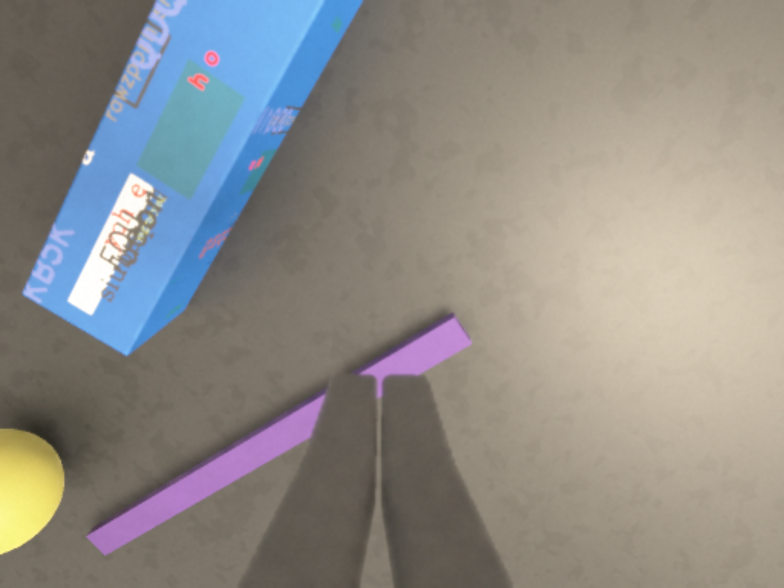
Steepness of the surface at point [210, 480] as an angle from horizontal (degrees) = 0
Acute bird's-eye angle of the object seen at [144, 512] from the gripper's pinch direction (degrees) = 35
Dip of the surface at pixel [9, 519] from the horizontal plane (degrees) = 50
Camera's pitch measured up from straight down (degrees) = 18
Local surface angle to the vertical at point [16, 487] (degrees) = 25
